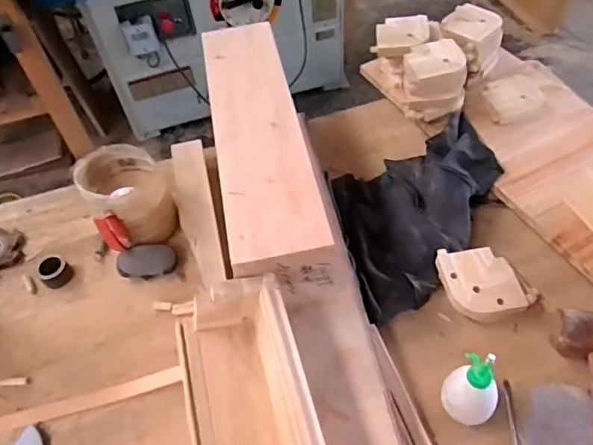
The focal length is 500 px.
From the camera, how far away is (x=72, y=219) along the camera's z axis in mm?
873

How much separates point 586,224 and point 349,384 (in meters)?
0.43

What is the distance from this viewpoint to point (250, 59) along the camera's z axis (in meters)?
0.80

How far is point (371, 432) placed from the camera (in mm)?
562

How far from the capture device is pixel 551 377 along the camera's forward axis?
0.64m

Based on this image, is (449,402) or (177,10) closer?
(449,402)

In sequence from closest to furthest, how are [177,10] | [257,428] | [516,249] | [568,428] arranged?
[257,428], [568,428], [516,249], [177,10]

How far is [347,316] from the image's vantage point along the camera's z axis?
0.65 m

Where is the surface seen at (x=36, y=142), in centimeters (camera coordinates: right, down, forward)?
(-108.6, -33.2, 209.6)

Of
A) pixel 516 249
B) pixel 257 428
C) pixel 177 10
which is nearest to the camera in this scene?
pixel 257 428

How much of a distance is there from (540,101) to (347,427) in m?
0.64

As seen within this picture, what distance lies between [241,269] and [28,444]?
36.2cm

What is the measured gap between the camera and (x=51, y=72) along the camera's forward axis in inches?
71.01

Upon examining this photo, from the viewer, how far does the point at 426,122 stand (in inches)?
34.49

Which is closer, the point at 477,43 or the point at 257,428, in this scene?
the point at 257,428

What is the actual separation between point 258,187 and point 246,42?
1.053ft

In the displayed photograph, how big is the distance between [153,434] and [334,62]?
67.37 inches

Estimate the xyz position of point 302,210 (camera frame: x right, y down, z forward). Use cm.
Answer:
(0.7, -1.4, 59.8)

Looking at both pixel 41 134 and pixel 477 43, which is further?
pixel 41 134

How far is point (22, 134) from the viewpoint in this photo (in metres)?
2.05

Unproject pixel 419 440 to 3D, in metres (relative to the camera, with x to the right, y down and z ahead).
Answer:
(0.144, 0.257, 0.591)

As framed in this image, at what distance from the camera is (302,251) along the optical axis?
582 mm

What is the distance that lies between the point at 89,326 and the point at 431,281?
49.9cm
